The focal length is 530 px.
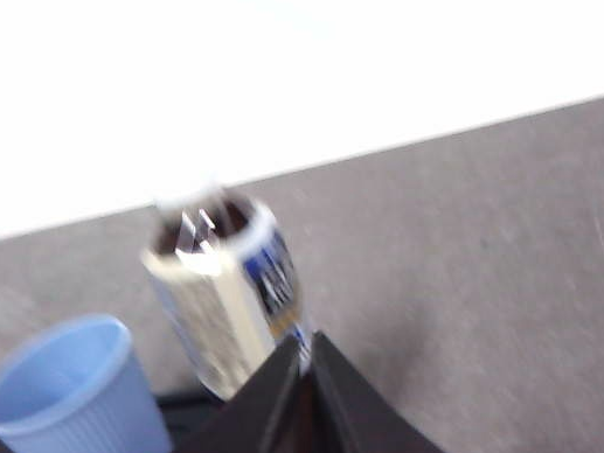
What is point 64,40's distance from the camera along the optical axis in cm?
69.5

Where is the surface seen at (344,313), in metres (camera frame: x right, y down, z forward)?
(0.035, 0.072, 0.435)

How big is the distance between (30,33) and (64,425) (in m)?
0.61

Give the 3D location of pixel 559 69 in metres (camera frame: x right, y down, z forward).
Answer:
(0.319, -0.195, 0.656)

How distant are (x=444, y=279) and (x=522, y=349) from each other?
98mm

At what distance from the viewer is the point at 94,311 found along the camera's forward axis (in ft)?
1.82

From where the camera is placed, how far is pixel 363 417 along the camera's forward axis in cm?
8.3

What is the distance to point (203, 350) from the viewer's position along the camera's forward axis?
21.8 centimetres

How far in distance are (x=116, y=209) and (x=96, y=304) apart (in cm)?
27.2

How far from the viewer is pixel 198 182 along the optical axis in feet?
0.69

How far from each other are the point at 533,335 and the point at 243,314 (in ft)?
0.77

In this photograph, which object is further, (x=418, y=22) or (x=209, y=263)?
(x=418, y=22)

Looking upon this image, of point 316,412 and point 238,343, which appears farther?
point 238,343

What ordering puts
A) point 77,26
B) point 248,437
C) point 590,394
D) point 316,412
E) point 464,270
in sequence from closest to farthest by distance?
point 248,437, point 316,412, point 590,394, point 464,270, point 77,26

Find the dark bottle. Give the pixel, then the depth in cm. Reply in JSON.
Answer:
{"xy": [226, 298], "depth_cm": 20.9}

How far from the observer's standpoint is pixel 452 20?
646mm

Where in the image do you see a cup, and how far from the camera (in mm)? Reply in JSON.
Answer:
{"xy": [71, 408], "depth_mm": 258}

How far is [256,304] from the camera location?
216 millimetres

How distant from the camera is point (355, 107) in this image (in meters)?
0.71
